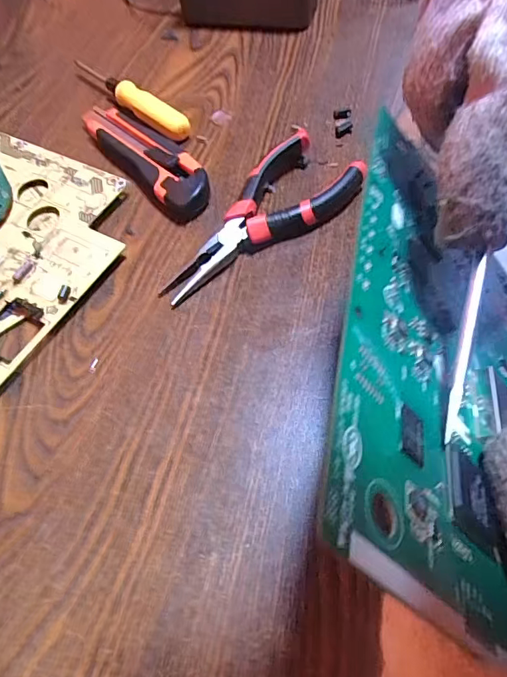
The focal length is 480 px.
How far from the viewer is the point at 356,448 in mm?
93

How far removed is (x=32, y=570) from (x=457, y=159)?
0.243 metres

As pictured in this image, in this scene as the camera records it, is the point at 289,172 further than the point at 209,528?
Yes

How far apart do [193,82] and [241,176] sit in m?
0.126

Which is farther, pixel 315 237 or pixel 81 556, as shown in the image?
pixel 315 237

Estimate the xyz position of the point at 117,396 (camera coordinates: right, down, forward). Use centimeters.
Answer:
(-7.7, 3.3, 27.4)

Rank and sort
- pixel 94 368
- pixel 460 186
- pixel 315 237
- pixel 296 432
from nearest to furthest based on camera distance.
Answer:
pixel 460 186, pixel 296 432, pixel 94 368, pixel 315 237

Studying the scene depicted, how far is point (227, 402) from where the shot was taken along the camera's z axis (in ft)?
0.874

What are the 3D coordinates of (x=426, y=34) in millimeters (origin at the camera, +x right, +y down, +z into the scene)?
(53, -93, 149)

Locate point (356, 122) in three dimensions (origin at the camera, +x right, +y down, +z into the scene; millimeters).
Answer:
(79, -166, 373)

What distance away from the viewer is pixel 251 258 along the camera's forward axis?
1.047ft

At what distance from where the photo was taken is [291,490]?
237 mm

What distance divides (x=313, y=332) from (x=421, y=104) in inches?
5.82

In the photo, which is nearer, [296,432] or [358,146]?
[296,432]

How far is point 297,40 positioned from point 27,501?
44.3 cm

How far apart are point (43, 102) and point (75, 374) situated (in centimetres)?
28.7

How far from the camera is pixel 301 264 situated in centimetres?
31.2

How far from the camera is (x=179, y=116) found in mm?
383

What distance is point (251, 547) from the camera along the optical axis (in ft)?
0.739

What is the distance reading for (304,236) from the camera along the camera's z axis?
1.060 ft

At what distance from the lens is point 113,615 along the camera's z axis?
21.6cm

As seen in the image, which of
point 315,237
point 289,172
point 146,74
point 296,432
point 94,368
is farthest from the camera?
point 146,74
